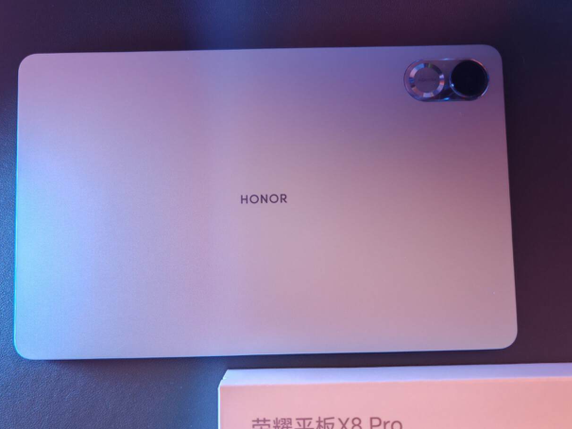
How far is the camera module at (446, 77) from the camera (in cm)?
29.2
